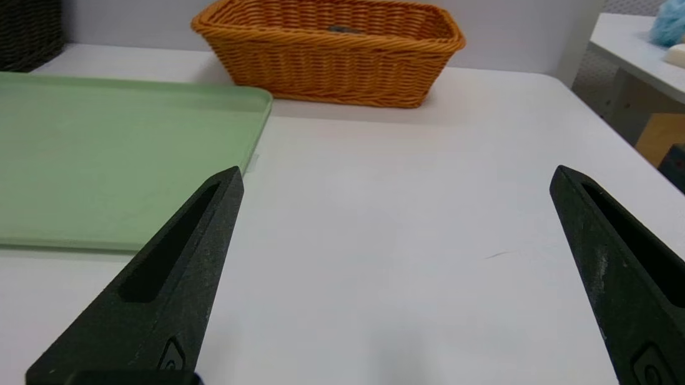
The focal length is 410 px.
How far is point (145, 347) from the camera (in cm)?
6.5
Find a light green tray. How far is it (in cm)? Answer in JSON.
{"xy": [89, 152], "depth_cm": 35.4}
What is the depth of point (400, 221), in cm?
31.3
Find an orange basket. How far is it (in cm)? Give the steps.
Position in the image: (316, 48)
Edge pixels: (206, 40), (449, 58)
Size in pixels = √((449 - 206)² + (58 - 40)²) = 244 px
True size ≈ 25.1 cm
Depth = focal length · true size / size in pixels = 410 · 25.1 / 244 = 42.2 cm
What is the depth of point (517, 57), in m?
0.611
